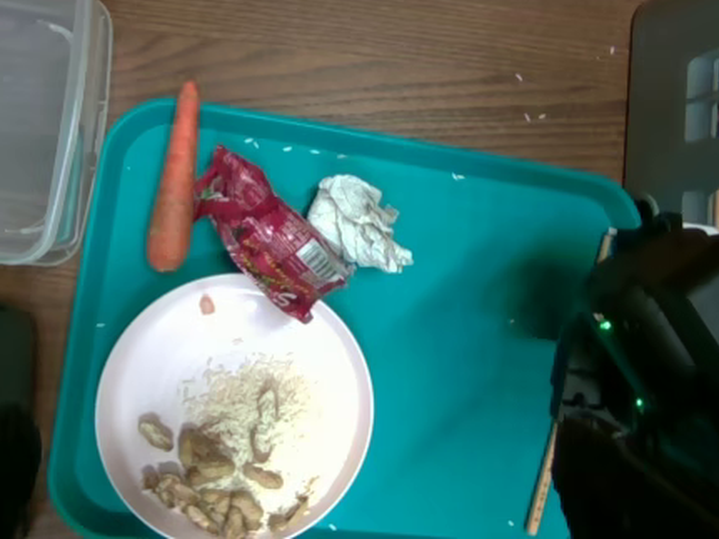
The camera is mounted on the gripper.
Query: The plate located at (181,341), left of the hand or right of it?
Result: left
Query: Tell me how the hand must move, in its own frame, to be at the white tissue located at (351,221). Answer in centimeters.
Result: right by 3.6 cm; down by 7.7 cm; forward by 26.2 cm
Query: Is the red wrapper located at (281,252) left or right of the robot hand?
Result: left
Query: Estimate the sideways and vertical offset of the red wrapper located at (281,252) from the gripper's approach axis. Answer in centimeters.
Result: left by 1.1 cm; down by 9.9 cm
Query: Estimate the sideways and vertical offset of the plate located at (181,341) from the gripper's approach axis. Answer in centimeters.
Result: left by 8.1 cm; down by 15.6 cm
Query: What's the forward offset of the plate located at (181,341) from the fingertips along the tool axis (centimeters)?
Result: 23.5 cm
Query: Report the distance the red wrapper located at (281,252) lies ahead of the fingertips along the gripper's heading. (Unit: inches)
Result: 10.2 in
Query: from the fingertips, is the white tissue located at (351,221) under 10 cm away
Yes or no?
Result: no
